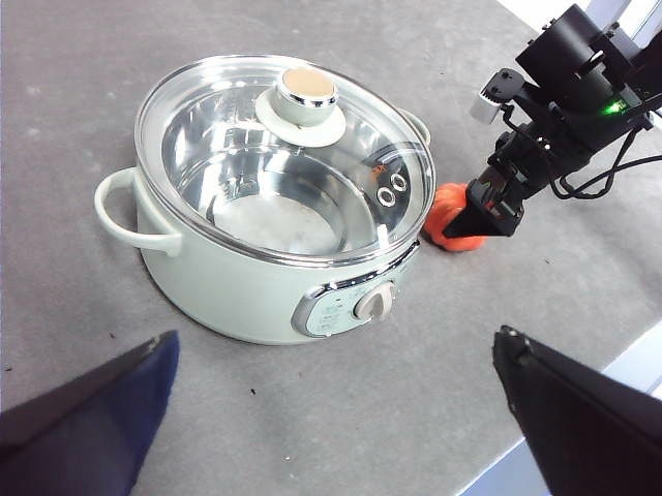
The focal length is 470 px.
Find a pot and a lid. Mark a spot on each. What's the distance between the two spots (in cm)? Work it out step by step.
Pot: pixel (281, 183), depth: about 51.0 cm
Lid: pixel (286, 162), depth: about 49.6 cm
Difference in the image plane: about 2.1 cm
Depth difference = 51.0 - 49.6 = 1.4 cm
Total distance = sqrt(difference in the image plane^2 + depth difference^2) = sqrt(2.1^2 + 1.4^2) = 2.5 cm
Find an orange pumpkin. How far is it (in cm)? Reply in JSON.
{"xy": [449, 204], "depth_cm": 51.5}
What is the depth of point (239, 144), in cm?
46.2
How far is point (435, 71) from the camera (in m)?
0.817
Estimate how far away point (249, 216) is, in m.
0.492
